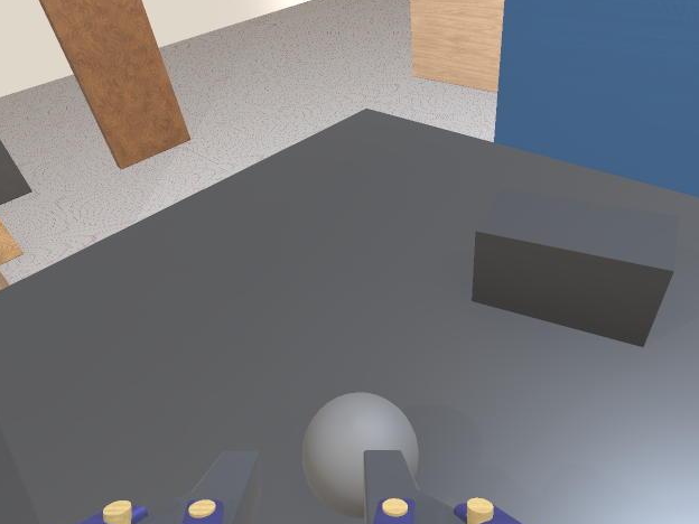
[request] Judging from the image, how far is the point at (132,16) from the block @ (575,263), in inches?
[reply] ~97.6 inches
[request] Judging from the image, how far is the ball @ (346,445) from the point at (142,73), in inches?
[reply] ~99.3 inches
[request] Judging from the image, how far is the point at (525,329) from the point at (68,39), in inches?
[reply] ~94.4 inches
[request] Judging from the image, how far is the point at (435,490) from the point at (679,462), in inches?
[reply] ~3.4 inches
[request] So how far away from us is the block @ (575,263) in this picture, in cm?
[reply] ~19.9 centimeters
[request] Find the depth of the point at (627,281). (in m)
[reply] ~0.192 meters
